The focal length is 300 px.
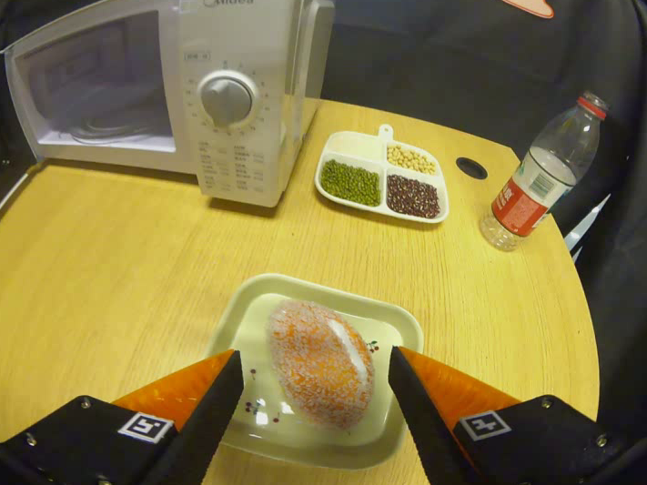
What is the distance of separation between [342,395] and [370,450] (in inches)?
2.52

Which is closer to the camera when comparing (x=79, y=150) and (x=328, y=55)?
(x=79, y=150)

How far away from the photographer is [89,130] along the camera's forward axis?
256mm

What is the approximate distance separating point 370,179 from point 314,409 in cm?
26.5

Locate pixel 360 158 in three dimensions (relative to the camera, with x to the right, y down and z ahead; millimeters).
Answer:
(45, -113, 332)

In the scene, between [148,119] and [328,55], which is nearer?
[148,119]

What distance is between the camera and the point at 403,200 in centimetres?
30.6

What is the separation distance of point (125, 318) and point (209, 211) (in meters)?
0.143

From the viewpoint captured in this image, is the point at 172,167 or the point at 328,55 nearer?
the point at 172,167

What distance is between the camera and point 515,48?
34.7 centimetres

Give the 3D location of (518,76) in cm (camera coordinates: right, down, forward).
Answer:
(40.3, -37.7, 39.7)

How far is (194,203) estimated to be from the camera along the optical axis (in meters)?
0.276

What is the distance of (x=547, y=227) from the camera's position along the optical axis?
0.344 meters

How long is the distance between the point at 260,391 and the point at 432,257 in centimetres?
20.8

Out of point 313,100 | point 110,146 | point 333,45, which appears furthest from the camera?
point 333,45

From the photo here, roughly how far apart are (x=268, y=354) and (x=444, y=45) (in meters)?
0.603

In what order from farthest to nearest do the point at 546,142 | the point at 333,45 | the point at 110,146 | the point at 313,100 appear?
the point at 333,45, the point at 313,100, the point at 110,146, the point at 546,142

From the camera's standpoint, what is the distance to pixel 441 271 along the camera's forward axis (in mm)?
267

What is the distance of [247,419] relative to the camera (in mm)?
165

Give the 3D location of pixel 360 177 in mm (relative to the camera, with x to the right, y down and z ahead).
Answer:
(43, -83, 320)

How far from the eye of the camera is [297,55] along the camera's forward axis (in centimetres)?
16.5

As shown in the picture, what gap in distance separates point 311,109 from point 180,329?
1.039 ft

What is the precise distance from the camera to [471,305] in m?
0.247
